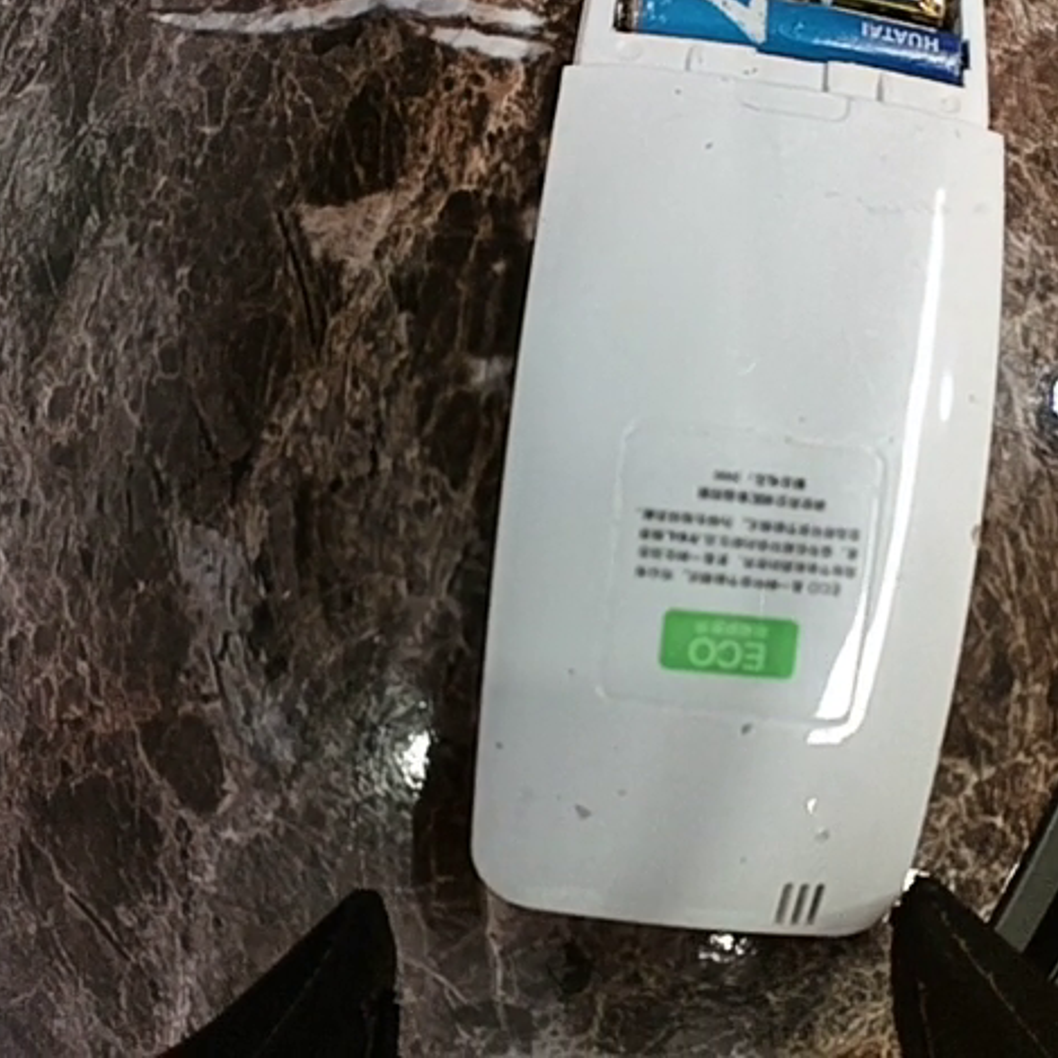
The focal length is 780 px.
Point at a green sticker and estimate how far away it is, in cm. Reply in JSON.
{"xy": [741, 646], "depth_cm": 8.2}
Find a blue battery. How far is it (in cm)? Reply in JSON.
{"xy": [820, 32], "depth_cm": 8.1}
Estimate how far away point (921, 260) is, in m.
0.08
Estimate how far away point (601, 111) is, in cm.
8.0
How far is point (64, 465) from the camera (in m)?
0.10
